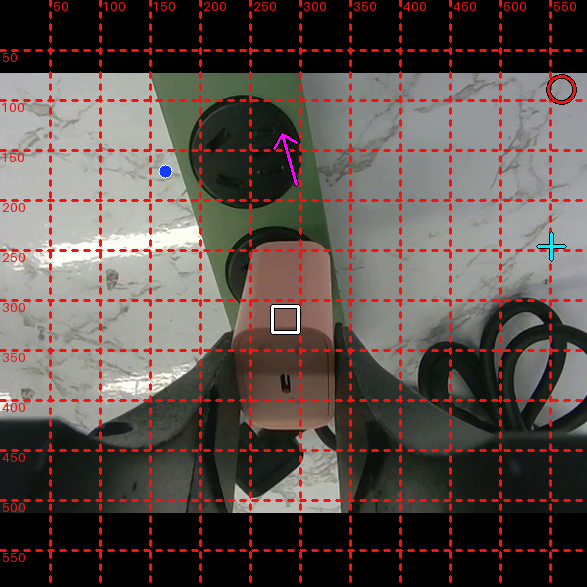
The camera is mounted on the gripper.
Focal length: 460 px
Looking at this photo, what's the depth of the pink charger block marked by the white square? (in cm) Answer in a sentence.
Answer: As far as I can tell, the pink charger block marked by the white square is 12.2 centimetres from the camera.
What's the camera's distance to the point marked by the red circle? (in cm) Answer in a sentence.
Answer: The estimated depth of the point marked by the red circle from the camera is 17.2 centimetres.
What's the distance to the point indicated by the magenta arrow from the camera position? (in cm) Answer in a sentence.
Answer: The point indicated by the magenta arrow is at a depth of 14.5 centimetres.
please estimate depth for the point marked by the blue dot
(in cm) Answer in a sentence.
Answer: The point marked by the blue dot appears at a camera distance of 18.0 centimetres.
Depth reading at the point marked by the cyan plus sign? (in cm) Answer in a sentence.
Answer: The z-distance from the camera to the point marked by the cyan plus sign is 20.4 centimetres.
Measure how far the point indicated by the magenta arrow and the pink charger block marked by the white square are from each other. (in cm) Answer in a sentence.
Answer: Between the point indicated by the magenta arrow and the pink charger block marked by the white square, the distance is 6.2 centimetres.
